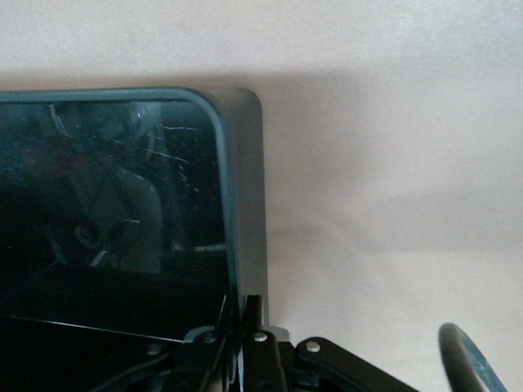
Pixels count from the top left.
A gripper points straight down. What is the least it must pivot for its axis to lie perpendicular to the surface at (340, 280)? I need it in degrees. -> 0°.
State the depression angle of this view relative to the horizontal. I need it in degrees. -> 64°.
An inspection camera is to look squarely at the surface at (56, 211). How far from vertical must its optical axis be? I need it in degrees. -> 2°.
